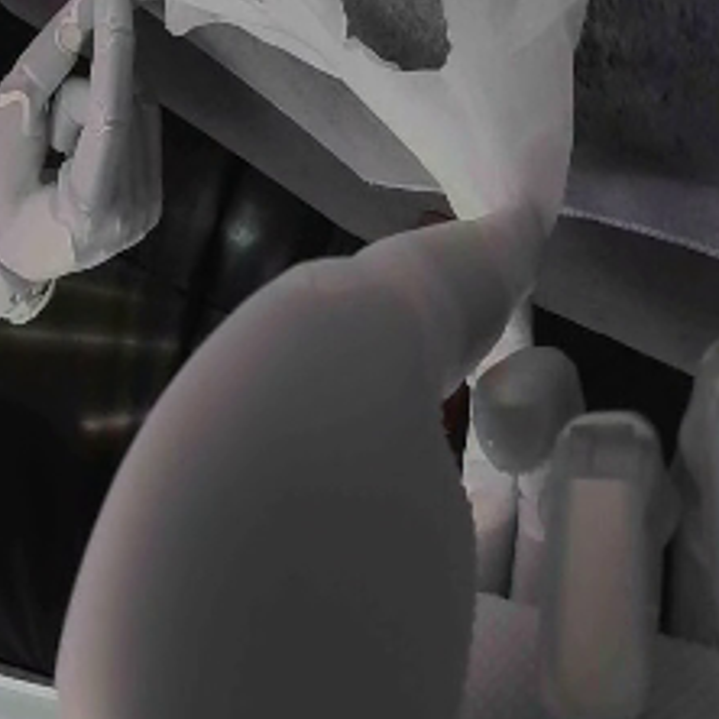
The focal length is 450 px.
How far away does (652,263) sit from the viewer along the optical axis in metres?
0.17

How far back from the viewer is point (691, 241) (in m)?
0.12

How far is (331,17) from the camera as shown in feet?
0.41

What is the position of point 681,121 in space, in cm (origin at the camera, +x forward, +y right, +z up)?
(8.2, 7.6, 4.8)

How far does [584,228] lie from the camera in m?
0.18

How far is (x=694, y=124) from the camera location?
79mm

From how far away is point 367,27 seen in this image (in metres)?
0.13

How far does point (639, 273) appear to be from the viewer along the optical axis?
0.19m

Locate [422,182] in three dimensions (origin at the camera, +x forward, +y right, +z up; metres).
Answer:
(0.261, 0.037, 0.088)

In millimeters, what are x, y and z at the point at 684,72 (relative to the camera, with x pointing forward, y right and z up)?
(69, 67, 51)

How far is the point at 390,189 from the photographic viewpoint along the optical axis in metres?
0.32

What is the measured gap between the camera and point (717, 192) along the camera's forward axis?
3.66 inches
